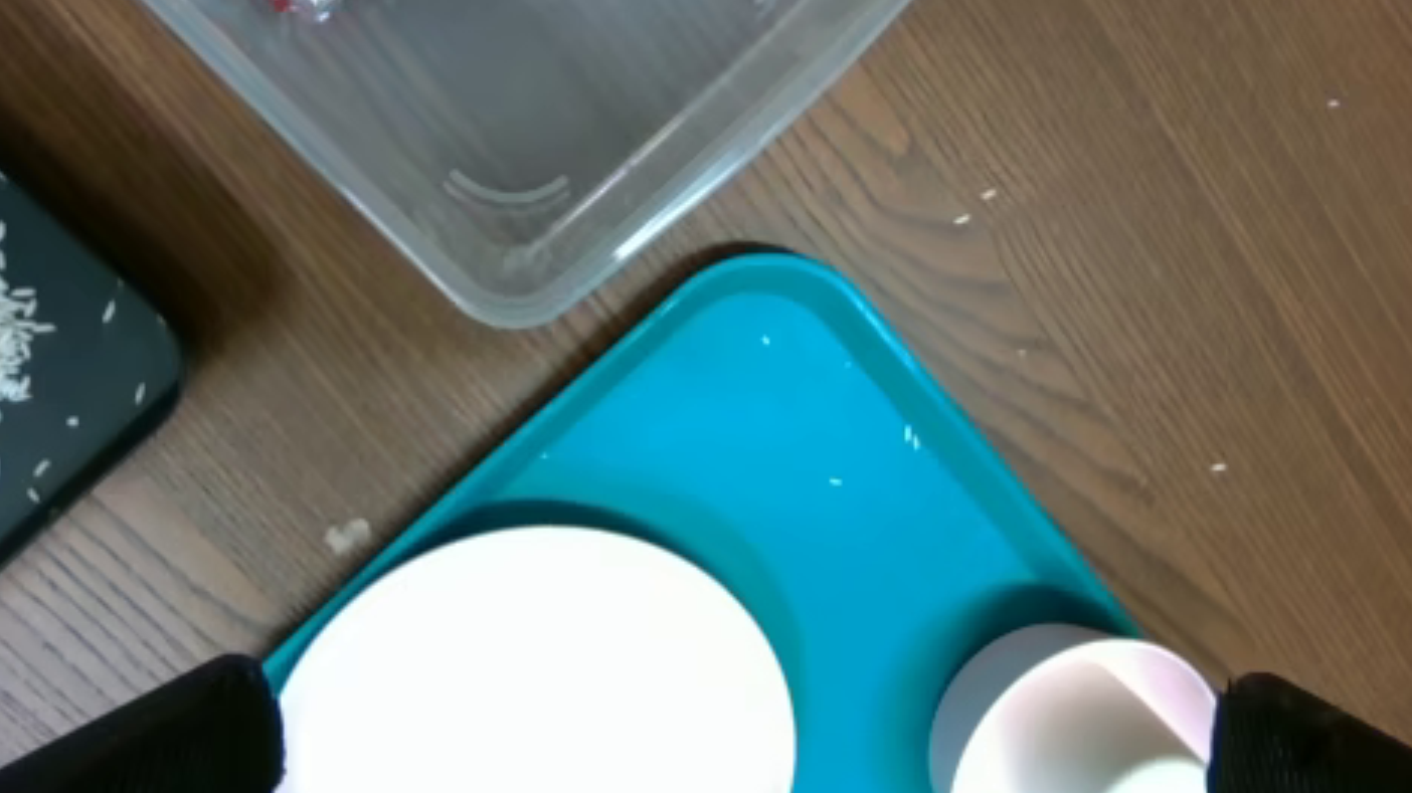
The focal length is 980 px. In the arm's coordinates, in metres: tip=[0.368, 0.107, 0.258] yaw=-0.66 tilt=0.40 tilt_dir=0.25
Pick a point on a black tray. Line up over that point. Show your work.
Black tray: pixel (104, 366)
Going straight down, the gripper lands at: (559, 360)
Offset right in the picture: about -0.139 m
Offset up in the picture: about 0.003 m
Picture right, in the arm's axes = (cos(yaw), sin(yaw)) = (cos(-0.66), sin(-0.66)) = (0.790, -0.613)
Picture up, in the arm's axes = (-sin(yaw), cos(yaw)) = (0.613, 0.790)
Move = offset right * picture right + offset up * picture up = -0.139 * (0.790, -0.613) + 0.003 * (0.613, 0.790) = (-0.108, 0.088) m
Target = tip + move = (0.368, 0.107) + (-0.108, 0.088) = (0.260, 0.195) m
Distance to move = sqrt((-0.108)^2 + 0.088^2) = 0.139 m
Already lined up (within 0.02 m)? 0.139 >= 0.02, so no
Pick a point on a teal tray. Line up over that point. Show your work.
Teal tray: pixel (761, 441)
Going straight down, the gripper lands at: (559, 360)
Offset right in the picture: about 0.074 m
Offset up in the picture: about -0.033 m
Picture right, in the arm's axes = (cos(yaw), sin(yaw)) = (cos(-0.66), sin(-0.66)) = (0.790, -0.613)
Picture up, in the arm's axes = (-sin(yaw), cos(yaw)) = (0.613, 0.790)
Move = offset right * picture right + offset up * picture up = 0.074 * (0.790, -0.613) + (-0.033) * (0.613, 0.790) = (0.038, -0.071) m
Target = tip + move = (0.368, 0.107) + (0.038, -0.071) = (0.406, 0.036) m
Distance to move = sqrt(0.038^2 + (-0.071)^2) = 0.081 m
Already lined up (within 0.02 m)? 0.081 >= 0.02, so no
